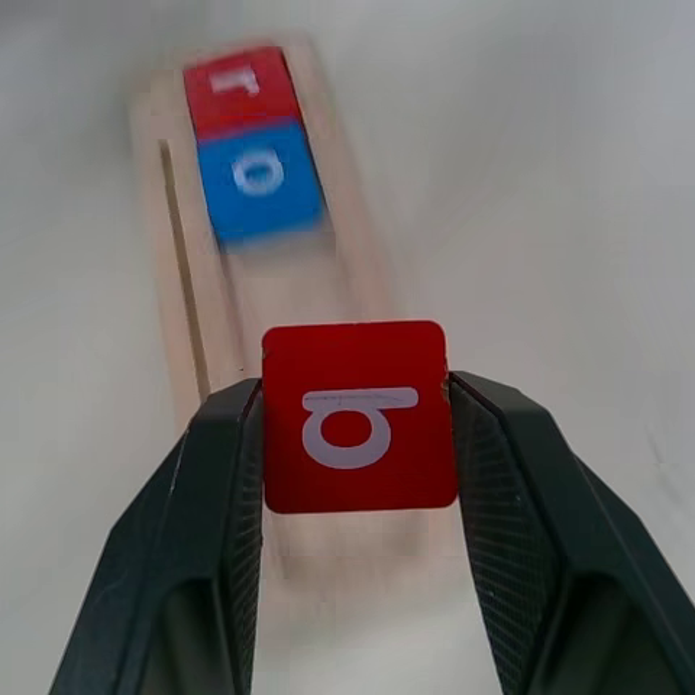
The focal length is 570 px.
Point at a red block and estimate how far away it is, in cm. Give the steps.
Location: (356, 398)
Edge pixels: (354, 325), (361, 510)
Span in the image = sqrt((361 - 354)^2 + (510 - 325)^2) = 185 px
Real span: about 3.2 cm
Distance = focal length * real span / span in the image = 570 * 3.2 / 185 = 9.9 cm
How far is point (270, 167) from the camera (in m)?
0.166
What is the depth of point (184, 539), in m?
0.061
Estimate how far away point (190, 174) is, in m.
0.172
